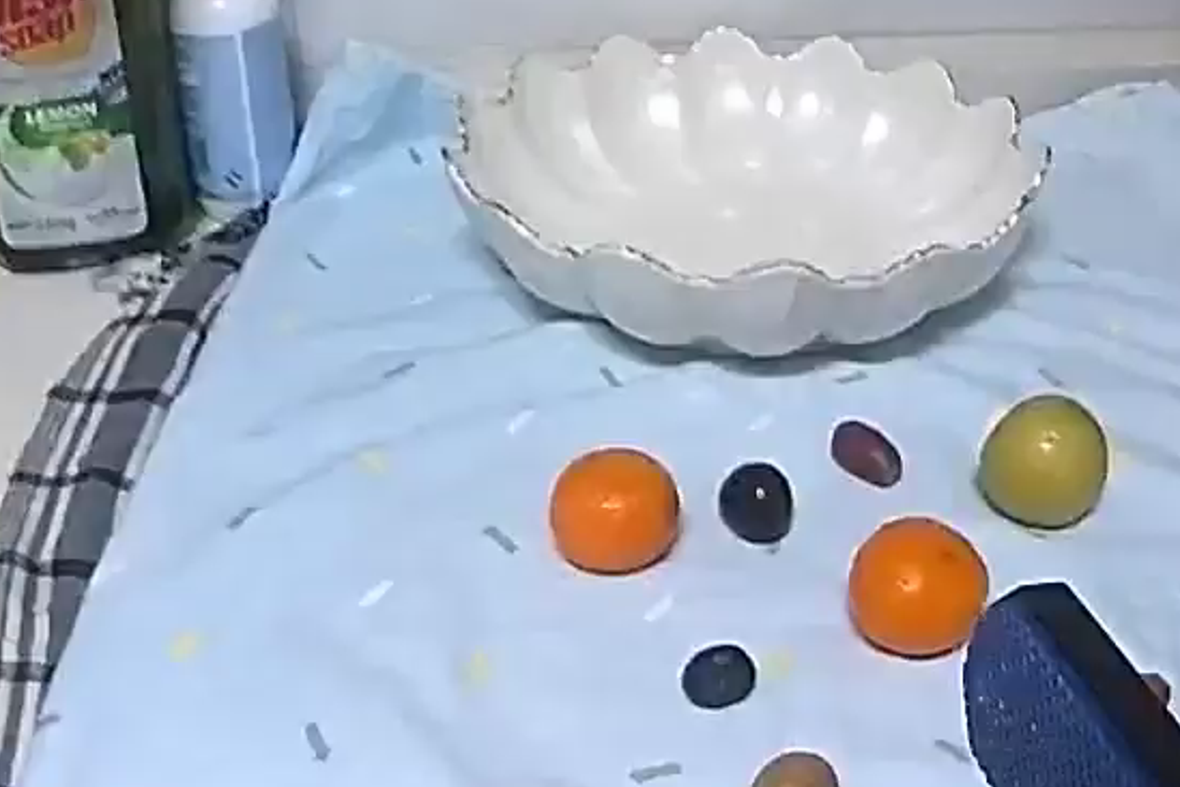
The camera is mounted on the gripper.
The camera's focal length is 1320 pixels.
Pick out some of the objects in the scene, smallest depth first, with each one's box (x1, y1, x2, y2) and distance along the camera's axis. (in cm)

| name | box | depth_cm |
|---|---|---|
| orange fruit | [847, 516, 989, 658] | 38.0 |
| green round fruit | [976, 394, 1109, 529] | 42.3 |
| orange fruit | [548, 447, 679, 576] | 43.5 |
| white scalloped bowl | [447, 28, 1042, 357] | 68.9 |

